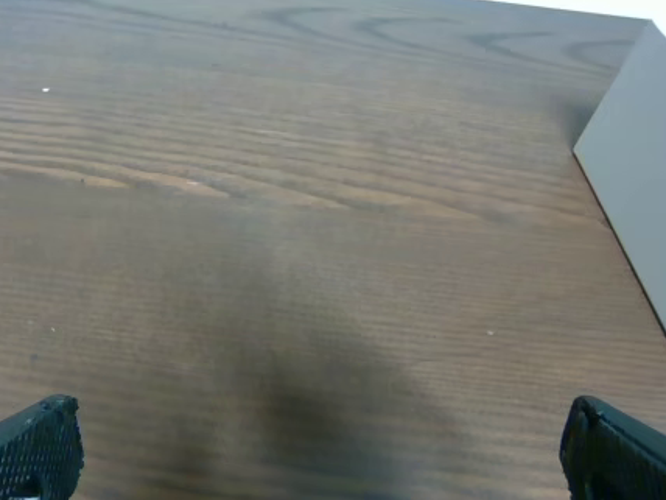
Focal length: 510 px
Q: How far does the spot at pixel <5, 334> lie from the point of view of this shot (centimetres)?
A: 23.0cm
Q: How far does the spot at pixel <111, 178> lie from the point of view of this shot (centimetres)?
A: 30.6cm
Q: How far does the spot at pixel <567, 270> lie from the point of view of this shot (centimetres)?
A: 30.2cm
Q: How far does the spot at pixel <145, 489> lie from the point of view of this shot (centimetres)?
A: 19.6cm
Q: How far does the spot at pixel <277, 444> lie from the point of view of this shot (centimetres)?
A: 21.4cm
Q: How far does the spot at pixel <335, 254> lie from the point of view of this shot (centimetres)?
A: 28.8cm
